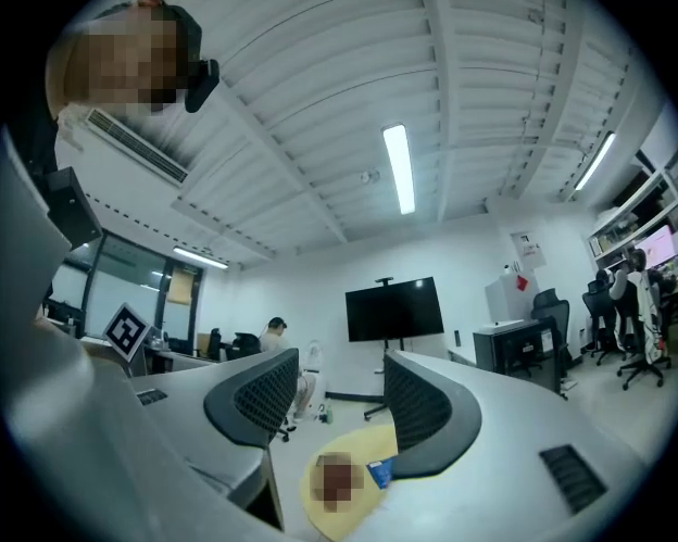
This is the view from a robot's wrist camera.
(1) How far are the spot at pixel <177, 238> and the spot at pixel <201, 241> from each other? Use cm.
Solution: Best guess: 103.6 cm.
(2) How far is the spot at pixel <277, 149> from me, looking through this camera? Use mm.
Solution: Depth: 2381 mm.
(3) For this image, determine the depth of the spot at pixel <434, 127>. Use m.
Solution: Roughly 2.205 m.
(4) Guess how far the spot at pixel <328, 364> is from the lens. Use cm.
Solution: Its depth is about 410.0 cm.
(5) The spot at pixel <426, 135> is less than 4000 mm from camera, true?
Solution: yep
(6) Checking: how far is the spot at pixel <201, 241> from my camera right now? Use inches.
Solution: I'd estimate 199.8 in.
